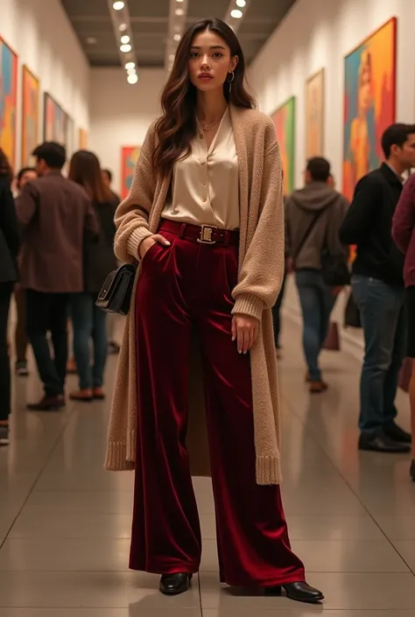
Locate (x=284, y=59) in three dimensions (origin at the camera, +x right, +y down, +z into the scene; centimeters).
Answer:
(124, -399, 1734)

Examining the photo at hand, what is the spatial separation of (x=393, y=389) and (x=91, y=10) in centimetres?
1274

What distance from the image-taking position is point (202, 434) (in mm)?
3738

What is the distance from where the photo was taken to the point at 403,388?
8.08 meters

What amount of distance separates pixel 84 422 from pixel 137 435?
3.53 m

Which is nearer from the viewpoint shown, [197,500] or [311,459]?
[197,500]

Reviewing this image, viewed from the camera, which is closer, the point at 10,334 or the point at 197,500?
the point at 197,500

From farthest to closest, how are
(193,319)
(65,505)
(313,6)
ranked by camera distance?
(313,6) > (65,505) > (193,319)

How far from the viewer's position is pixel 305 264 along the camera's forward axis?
8352mm

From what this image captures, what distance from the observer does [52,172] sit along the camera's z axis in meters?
7.44

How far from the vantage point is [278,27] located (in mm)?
18125

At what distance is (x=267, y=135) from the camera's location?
11.7ft

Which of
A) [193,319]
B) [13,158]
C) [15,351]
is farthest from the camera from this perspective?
[13,158]

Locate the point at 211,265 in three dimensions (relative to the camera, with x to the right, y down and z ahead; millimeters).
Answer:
(13, -141, 3549)

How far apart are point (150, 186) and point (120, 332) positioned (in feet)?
32.4

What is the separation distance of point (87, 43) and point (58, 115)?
16.3ft

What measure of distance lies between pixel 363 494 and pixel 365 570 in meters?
1.25

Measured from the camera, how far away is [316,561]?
405 centimetres

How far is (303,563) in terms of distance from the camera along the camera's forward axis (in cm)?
402

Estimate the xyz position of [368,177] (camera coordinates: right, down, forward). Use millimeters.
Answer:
(892, -730, 6008)

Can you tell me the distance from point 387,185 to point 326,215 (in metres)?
2.40

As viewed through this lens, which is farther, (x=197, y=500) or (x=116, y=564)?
(x=197, y=500)

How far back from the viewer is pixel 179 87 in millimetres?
3607
